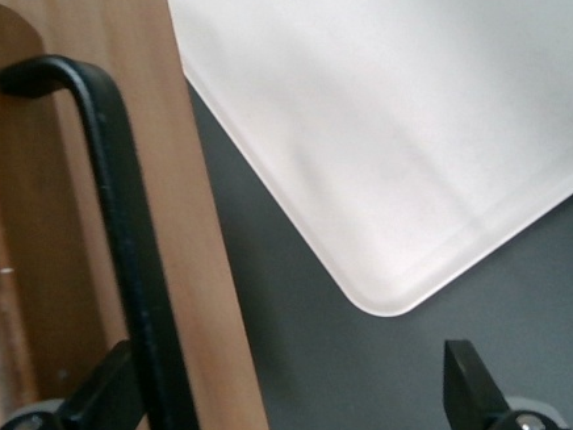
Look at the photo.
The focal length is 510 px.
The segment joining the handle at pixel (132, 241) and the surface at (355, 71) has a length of 0.276 meters.
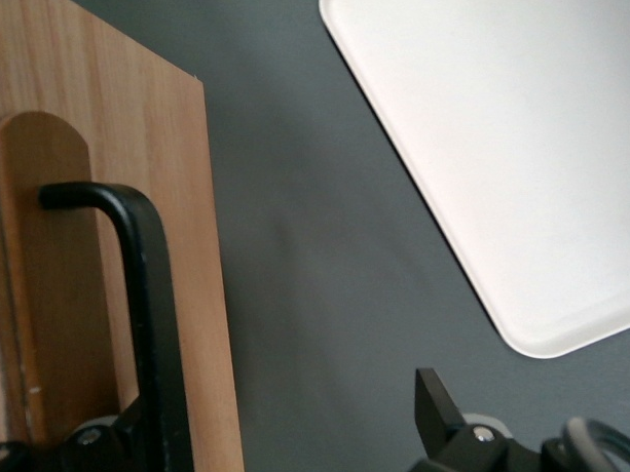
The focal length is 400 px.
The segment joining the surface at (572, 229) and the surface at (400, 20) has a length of 0.231 meters.
